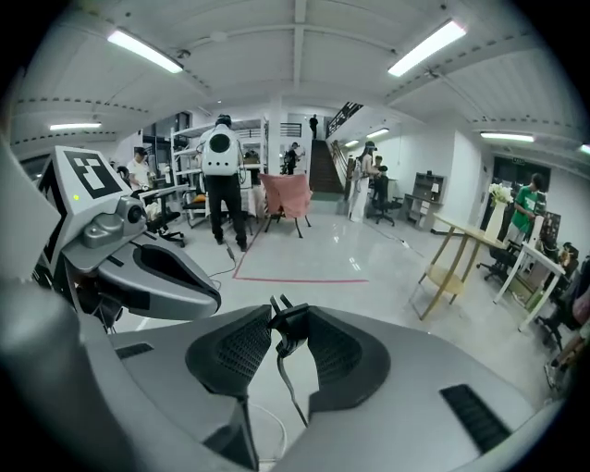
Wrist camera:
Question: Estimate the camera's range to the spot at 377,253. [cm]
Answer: 164.7 cm

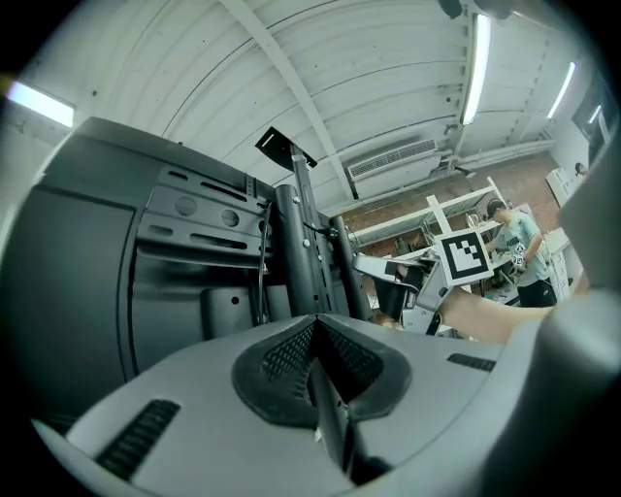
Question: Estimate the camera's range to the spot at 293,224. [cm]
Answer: 25.0 cm

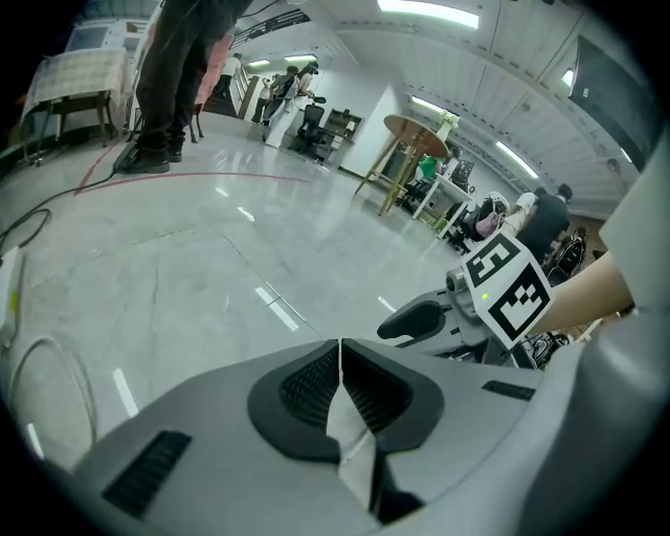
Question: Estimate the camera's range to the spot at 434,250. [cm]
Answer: 126.7 cm

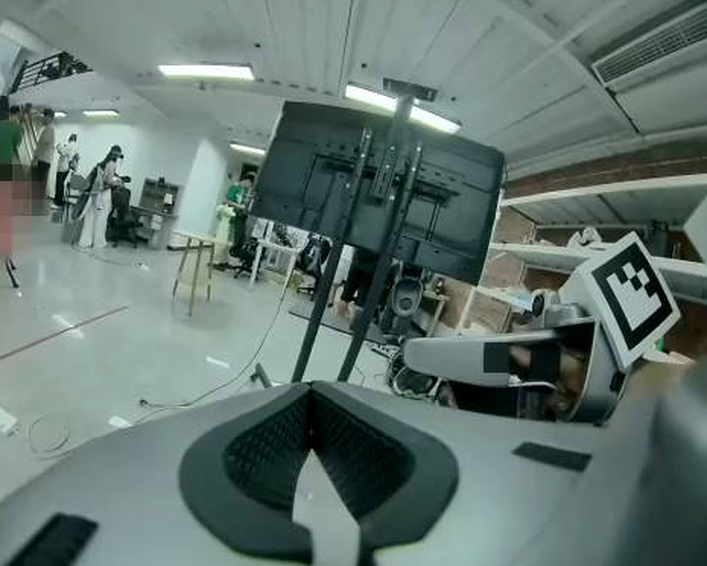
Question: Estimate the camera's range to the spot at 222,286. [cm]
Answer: 278.9 cm

